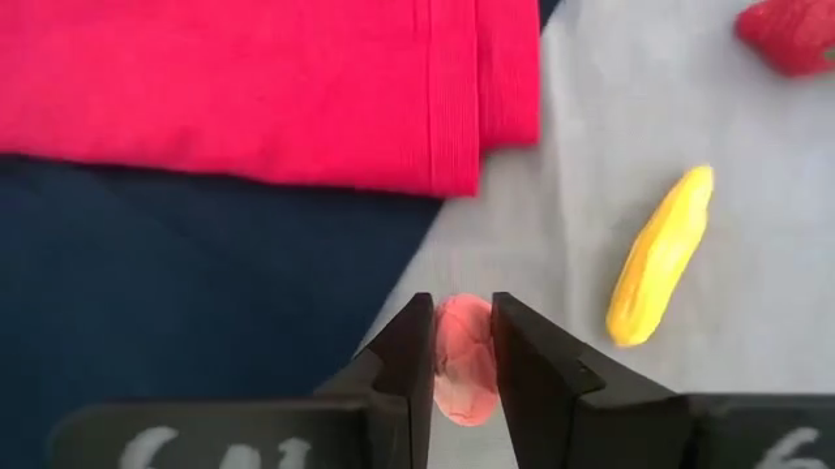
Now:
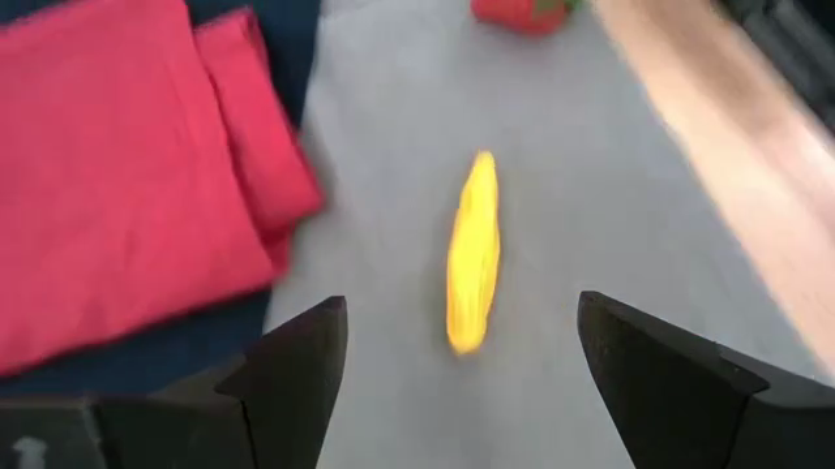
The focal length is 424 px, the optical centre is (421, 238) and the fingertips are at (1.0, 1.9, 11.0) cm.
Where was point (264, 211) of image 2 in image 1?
[484, 125]
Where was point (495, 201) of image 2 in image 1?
[706, 215]
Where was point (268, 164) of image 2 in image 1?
[506, 81]
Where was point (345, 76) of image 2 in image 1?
[586, 31]
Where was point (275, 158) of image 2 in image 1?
[518, 79]
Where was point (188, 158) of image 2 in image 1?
[419, 35]
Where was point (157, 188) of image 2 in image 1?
[373, 51]
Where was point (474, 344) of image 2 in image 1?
[635, 341]
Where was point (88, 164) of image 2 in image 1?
out of view
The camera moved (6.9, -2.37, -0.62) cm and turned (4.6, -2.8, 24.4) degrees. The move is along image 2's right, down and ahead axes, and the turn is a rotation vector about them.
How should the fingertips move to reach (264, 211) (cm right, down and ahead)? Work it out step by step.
Same point in image 1: (484, 125)
Lens distortion: small
With the camera's turn undone = (484, 125) rotated by (-4.6, 2.8, -24.4) degrees = (459, 139)
Parallax in x = 459 - 264 = 195 px
Pixels from centre = 459 - 421 = 38 px
Depth = (focal length * move right - pixels from centre * move ahead) / parallax = (424 * 6.9 - 38 * (-0.62)) / 195 = (2925.6 - (-23.56)) / 195 = 2949.16 / 195 = 15.1 cm
Right of the camera = (x - centre x) * depth / focal length = (264 - 421) * 15.1 / 424 = -5.6 cm
Down from the camera = (y - centre y) * depth / focal length = (211 - 238) * 15.1 / 424 = -1.0 cm
Offset = (right, down, depth) - fingertips = (-5.6, -1.0, 15.1) - (1.0, 1.9, 11.0) = (-6.6, -2.9, 4.1) cm
If I closed now, would that point be between the fingertips? no
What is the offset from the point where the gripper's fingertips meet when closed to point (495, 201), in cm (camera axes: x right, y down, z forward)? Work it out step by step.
Same point in image 1: (706, 215)
Lens distortion: small
With the camera's turn undone = (706, 215) rotated by (-4.6, 2.8, -24.4) degrees = (704, 125)
Parallax in x = 704 - 495 = 209 px
Pixels from centre = 704 - 421 = 283 px
Depth = (focal length * move right - pixels from centre * move ahead) / parallax = (424 * 6.9 - 283 * (-0.62)) / 209 = (2925.6 - (-175.46)) / 209 = 3101.06 / 209 = 14.8 cm
Right of the camera = (x - centre x) * depth / focal length = (495 - 421) * 14.8 / 424 = 2.6 cm
Down from the camera = (y - centre y) * depth / focal length = (201 - 238) * 14.8 / 424 = -1.3 cm
Offset = (right, down, depth) - fingertips = (2.6, -1.3, 14.8) - (1.0, 1.9, 11.0) = (1.6, -3.2, 3.8) cm
If I closed now, would that point be between the fingertips? no
